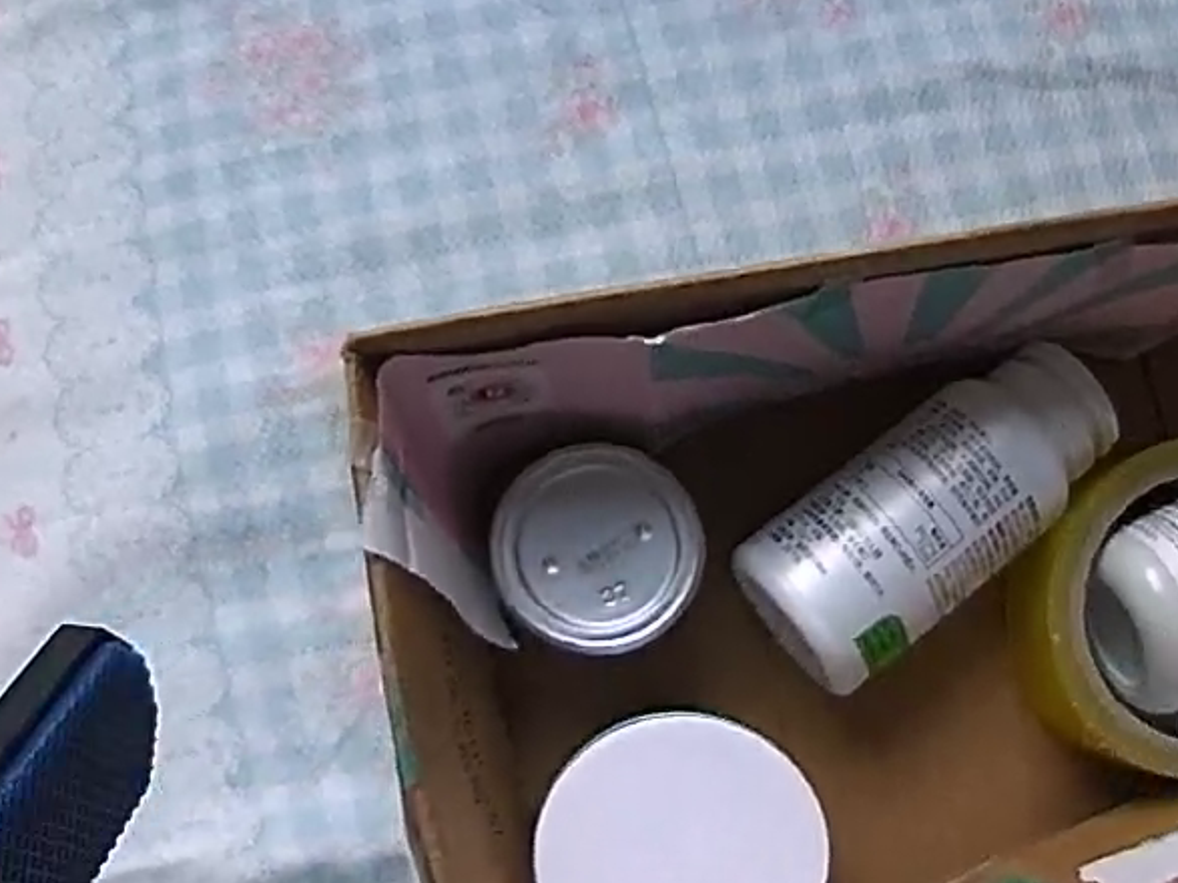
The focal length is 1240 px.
Range to the tape roll at x=1072, y=699?
=> 299 mm
Looking at the picture, what's the actual width of the metal can at x=593, y=546?
=> 53 mm
What's the camera's distance to the metal can at x=593, y=546?
=> 299 mm
